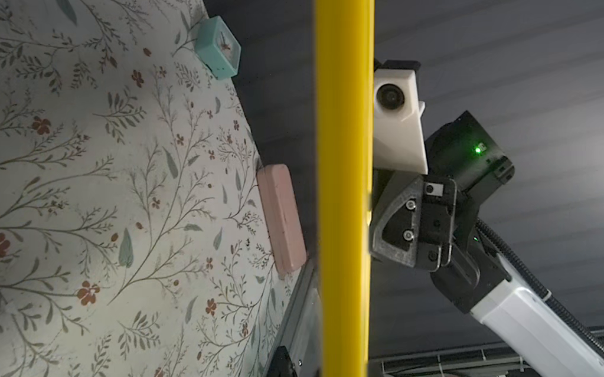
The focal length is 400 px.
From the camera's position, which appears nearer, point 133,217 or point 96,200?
point 96,200

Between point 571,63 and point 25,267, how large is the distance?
0.68m

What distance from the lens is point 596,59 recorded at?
0.54 meters

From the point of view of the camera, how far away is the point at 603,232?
0.65 m

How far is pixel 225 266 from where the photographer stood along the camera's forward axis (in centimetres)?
51.8

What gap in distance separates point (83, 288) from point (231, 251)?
0.22 metres

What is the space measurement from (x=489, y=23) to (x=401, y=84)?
383mm

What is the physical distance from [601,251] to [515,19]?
41.5cm

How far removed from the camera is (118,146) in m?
0.39

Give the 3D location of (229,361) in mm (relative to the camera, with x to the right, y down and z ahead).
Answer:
(-82, 187, 490)

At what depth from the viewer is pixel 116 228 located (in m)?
0.37

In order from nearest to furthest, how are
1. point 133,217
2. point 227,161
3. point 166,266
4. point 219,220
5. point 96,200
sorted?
1. point 96,200
2. point 133,217
3. point 166,266
4. point 219,220
5. point 227,161

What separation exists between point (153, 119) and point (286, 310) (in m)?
0.36

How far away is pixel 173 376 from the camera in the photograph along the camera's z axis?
403 mm

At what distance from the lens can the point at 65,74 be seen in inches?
13.67

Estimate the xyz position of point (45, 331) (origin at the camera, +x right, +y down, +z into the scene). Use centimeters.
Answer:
(-17.4, 9.1, 29.9)

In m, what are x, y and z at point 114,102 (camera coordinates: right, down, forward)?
(-0.176, -0.077, 0.392)

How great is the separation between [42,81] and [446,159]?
336mm

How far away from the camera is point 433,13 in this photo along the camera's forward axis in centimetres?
56.5

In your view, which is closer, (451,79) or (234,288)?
(234,288)

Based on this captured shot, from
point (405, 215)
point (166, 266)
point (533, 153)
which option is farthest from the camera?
point (533, 153)

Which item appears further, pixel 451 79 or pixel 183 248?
pixel 451 79

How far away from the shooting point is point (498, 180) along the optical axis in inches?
13.43
